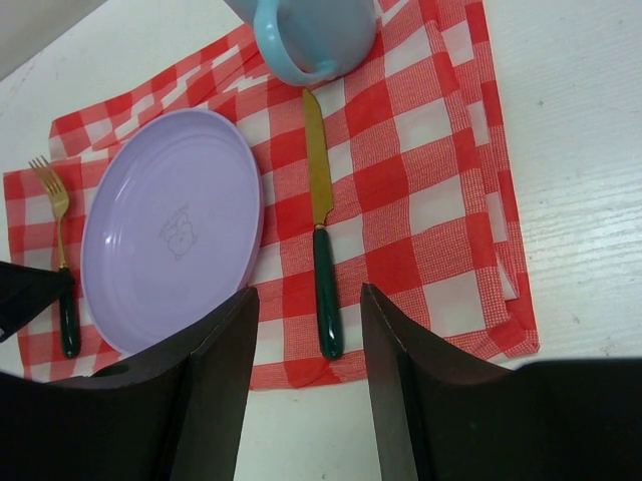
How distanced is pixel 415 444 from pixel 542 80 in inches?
8.98

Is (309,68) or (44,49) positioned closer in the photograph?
(309,68)

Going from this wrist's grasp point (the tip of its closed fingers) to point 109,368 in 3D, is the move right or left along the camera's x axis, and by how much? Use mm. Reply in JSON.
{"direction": "left", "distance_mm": 36}

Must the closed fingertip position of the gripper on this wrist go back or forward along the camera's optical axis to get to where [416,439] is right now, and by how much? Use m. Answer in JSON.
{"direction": "back", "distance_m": 0.085}

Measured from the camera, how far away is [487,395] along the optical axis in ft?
0.14

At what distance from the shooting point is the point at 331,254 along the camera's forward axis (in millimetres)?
250

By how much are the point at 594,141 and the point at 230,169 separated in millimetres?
237

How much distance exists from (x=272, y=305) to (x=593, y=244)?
0.18 m

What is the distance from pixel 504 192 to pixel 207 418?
0.19 meters

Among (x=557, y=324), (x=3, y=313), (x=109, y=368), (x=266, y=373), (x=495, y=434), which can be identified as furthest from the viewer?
(x=3, y=313)

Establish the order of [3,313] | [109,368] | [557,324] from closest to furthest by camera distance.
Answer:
1. [109,368]
2. [557,324]
3. [3,313]

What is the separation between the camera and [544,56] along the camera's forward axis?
0.22 metres

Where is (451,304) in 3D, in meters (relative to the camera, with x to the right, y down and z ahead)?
(0.063, 0.030, 0.193)

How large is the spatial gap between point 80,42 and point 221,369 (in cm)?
57.5

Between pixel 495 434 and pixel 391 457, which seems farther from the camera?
pixel 391 457

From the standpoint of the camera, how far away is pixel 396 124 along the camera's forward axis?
243 mm

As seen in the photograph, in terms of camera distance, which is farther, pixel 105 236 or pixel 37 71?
pixel 37 71

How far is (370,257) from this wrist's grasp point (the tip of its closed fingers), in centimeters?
9.1

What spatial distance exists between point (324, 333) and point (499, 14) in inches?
8.71

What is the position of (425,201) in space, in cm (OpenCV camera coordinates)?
(5.7, -2.3, 21.8)

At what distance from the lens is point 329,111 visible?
27.8 cm

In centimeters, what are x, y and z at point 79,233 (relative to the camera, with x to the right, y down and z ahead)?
(-23.7, -0.9, 38.3)

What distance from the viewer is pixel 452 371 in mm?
69

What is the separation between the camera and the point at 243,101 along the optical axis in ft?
1.05

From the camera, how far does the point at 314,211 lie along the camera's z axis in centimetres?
26.2

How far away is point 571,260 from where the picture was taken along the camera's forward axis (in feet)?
0.65

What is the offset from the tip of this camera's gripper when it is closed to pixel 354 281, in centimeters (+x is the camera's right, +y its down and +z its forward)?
(2.4, 0.3, 8.7)
